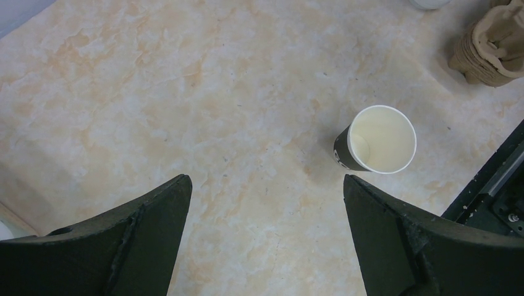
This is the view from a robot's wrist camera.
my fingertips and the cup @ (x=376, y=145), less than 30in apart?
Yep

